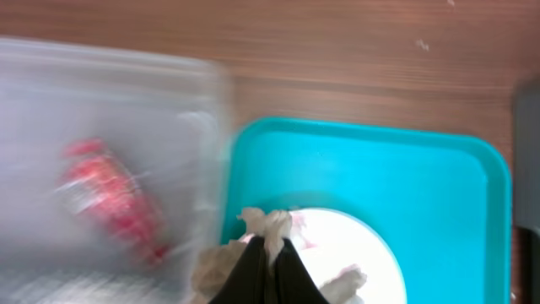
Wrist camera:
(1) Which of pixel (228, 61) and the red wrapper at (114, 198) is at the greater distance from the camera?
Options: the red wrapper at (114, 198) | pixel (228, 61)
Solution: pixel (228, 61)
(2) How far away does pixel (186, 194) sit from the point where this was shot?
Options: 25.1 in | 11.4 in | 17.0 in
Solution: 11.4 in
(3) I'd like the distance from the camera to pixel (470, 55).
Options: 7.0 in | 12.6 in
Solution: 12.6 in
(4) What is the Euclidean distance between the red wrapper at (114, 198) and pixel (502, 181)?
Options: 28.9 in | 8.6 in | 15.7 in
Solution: 15.7 in
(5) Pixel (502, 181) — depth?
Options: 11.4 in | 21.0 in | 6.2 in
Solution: 11.4 in
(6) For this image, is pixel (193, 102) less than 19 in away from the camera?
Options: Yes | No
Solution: Yes
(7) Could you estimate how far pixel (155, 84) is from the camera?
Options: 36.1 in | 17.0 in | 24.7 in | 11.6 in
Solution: 11.6 in
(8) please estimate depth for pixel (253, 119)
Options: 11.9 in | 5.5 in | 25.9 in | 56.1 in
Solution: 11.9 in
